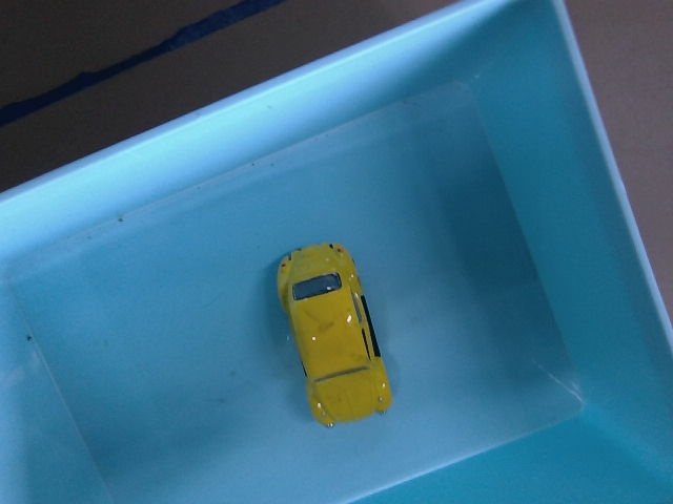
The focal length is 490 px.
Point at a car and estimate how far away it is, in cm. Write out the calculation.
Pixel: (321, 294)
Edges: (307, 247), (357, 419)
Size in the image = sqrt((357 - 307)^2 + (419 - 247)^2) = 179 px
Physical size ≈ 10.2 cm
Depth = focal length * physical size / size in the image = 490 * 10.2 / 179 = 27.9 cm
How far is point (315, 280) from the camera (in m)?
0.263
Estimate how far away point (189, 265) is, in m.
0.294
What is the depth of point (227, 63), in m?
0.286
